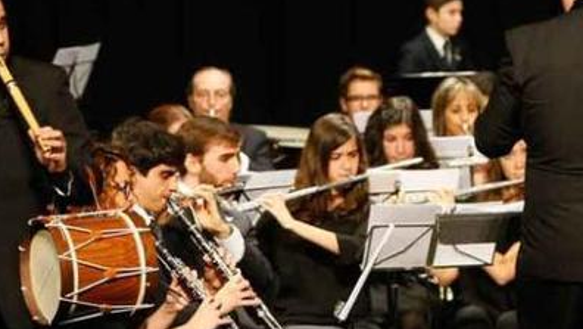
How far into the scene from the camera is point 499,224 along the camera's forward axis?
12.8m

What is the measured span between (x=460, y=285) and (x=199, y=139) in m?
1.89

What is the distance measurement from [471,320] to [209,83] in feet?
12.3

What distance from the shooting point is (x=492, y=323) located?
47.7 ft

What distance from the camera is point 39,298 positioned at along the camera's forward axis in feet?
30.1

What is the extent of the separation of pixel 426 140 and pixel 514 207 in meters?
2.35

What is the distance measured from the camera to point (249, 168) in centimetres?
1756

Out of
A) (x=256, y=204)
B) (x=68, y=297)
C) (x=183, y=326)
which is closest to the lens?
(x=68, y=297)

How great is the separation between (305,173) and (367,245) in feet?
5.26

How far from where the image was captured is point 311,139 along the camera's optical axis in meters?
14.6

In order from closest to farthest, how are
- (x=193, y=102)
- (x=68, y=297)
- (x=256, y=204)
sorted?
(x=68, y=297) → (x=256, y=204) → (x=193, y=102)

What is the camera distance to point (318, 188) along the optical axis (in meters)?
14.3

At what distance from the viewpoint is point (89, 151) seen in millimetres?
9488

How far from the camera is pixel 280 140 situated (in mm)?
20021

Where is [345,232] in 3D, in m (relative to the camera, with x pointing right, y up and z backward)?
(0.20, -0.25, -14.41)

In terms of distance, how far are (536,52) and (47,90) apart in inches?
48.1

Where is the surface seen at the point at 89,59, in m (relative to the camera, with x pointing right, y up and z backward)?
(-1.01, 0.52, -19.25)

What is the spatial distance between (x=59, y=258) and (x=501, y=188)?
607 cm

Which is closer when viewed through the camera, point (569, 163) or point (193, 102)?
point (569, 163)

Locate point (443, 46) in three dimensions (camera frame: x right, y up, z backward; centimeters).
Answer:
(84, 65, -2132)

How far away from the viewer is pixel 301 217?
14493 mm

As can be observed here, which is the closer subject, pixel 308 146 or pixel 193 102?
pixel 308 146
